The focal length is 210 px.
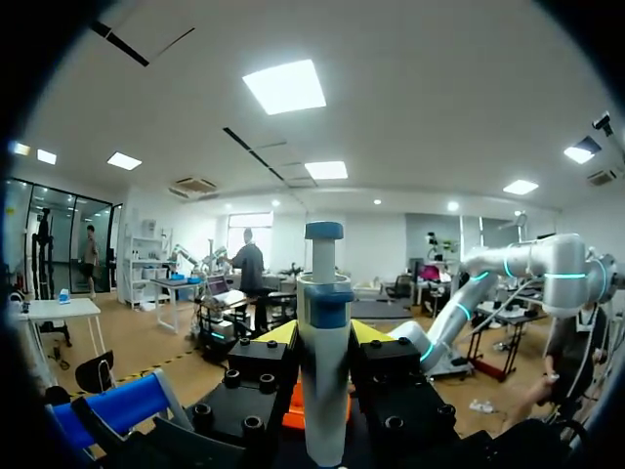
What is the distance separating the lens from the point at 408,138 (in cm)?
208.8

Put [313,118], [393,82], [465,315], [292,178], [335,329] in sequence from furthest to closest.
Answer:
[292,178] → [313,118] → [393,82] → [465,315] → [335,329]

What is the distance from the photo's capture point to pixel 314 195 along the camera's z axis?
423.4 centimetres

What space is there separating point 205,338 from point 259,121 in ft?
8.41

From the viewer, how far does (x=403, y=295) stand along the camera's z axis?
448.1 centimetres

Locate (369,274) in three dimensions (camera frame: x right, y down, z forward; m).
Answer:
(1.177, 0.736, 5.106)

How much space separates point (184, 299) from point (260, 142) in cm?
422.8

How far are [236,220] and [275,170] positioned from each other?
3.27 m

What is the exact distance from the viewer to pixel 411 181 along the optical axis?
132.52 inches

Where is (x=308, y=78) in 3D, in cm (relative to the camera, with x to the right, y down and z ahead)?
(-11.5, -129.2, 123.0)

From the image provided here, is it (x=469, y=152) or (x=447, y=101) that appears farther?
(x=469, y=152)

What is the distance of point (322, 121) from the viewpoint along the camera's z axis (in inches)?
76.05

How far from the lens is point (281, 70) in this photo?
3.703 feet

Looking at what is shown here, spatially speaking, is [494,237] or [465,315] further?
[494,237]

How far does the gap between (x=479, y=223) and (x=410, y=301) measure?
3228mm

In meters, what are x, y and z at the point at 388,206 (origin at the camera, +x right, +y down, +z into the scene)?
(1.546, -0.903, 4.695)

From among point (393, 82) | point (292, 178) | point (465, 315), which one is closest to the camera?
point (465, 315)

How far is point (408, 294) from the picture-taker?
175.71 inches

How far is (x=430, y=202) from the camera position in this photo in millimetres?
4089

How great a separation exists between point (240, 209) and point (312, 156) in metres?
3.38

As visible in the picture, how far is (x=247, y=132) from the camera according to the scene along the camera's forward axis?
2.05 metres

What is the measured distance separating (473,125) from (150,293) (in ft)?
19.93
